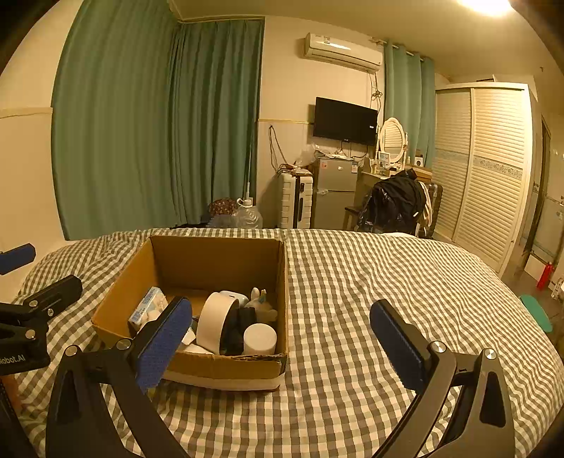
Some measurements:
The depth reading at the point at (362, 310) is 0.3 m.
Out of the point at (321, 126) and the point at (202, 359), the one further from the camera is the point at (321, 126).
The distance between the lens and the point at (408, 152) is 2.1 m.
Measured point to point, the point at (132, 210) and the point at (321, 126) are 1.9 m apart.
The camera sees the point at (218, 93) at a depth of 1.8 m.
